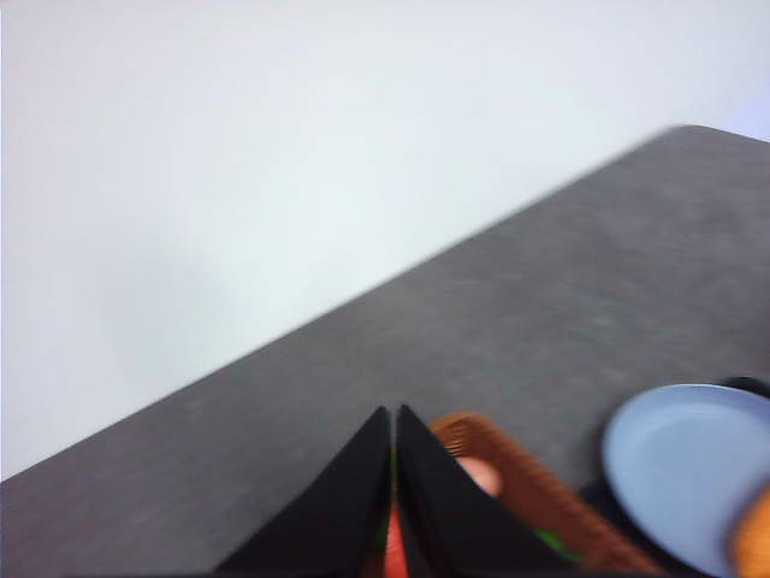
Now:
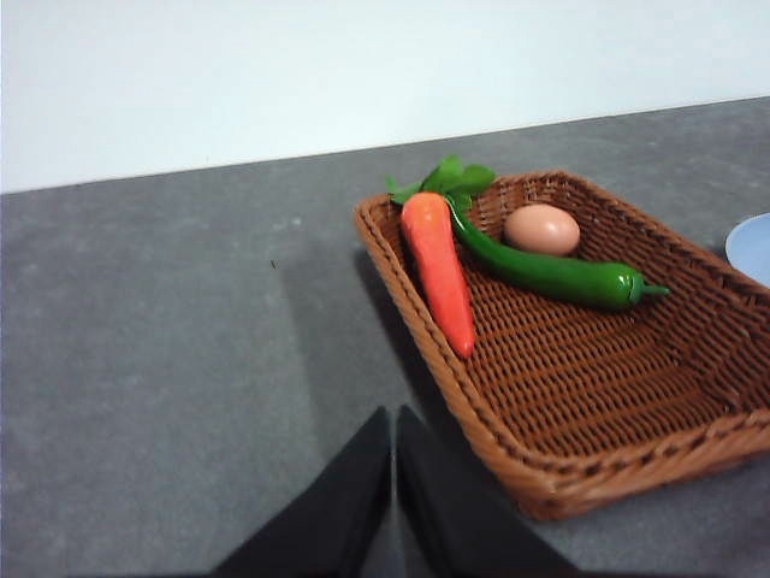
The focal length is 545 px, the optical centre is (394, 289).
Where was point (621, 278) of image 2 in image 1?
hidden
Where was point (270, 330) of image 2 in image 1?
out of view
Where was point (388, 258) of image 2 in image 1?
out of view
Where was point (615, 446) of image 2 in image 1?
out of view
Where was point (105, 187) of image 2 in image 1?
[29, 490]
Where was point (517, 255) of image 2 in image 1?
hidden
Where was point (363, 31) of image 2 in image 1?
[239, 263]
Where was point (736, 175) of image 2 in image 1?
[589, 309]
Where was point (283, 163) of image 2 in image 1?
[196, 394]
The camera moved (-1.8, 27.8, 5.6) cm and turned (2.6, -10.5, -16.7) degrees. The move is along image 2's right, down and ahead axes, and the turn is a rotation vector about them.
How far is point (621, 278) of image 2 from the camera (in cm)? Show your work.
Same point in image 1: hidden, so can't triangulate
Depth by eye ≈ 35.3 cm
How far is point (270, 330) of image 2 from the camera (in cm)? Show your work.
Same point in image 1: out of view, so can't triangulate
Depth by eye ≈ 40.1 cm
